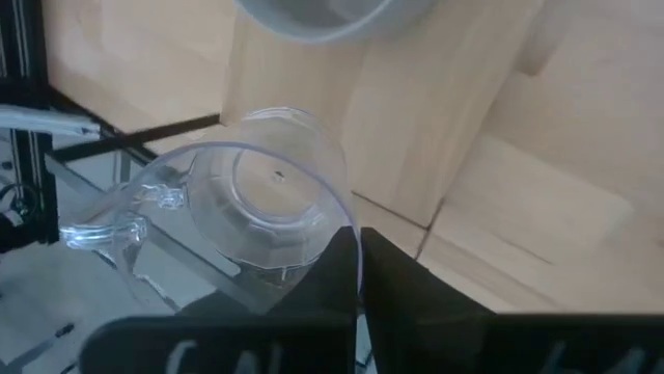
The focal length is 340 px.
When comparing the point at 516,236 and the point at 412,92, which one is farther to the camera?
the point at 516,236

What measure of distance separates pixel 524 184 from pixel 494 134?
0.043 m

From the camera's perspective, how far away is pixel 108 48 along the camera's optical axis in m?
0.393

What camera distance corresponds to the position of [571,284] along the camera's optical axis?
25.9 cm

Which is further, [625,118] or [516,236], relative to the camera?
[516,236]

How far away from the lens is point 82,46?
41.1cm

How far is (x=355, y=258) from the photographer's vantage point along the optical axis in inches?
3.17

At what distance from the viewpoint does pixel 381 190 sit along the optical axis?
25.7 cm

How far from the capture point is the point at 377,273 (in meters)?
0.081

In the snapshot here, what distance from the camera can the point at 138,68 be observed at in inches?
15.02

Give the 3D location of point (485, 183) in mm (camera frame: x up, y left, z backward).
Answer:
(3, -117, -262)

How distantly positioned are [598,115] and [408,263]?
0.717 feet

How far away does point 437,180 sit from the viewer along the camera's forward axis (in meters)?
0.236

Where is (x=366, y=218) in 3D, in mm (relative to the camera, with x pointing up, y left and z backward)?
(-25, -27, -273)

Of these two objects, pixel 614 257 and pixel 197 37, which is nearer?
pixel 614 257

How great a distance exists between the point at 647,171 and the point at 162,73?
0.433 metres

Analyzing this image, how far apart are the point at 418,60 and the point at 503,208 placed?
132 millimetres
